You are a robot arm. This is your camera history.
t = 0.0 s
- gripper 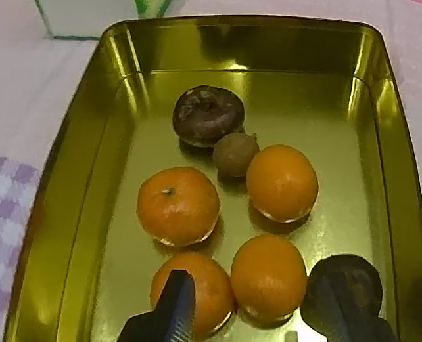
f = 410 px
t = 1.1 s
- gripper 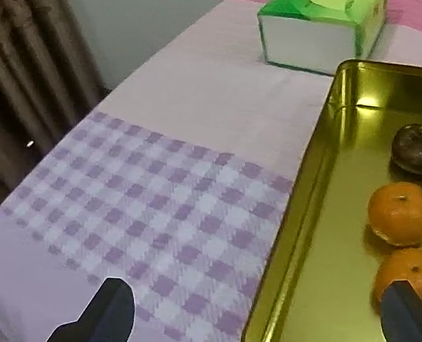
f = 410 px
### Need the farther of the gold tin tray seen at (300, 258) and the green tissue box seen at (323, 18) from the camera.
green tissue box

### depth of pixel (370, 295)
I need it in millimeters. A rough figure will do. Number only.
220

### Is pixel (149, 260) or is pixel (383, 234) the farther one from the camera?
pixel (149, 260)

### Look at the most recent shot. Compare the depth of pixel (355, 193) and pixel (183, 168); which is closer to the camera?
pixel (355, 193)

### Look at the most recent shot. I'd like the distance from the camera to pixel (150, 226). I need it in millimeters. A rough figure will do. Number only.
294

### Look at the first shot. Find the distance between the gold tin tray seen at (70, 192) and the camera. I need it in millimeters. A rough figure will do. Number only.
213

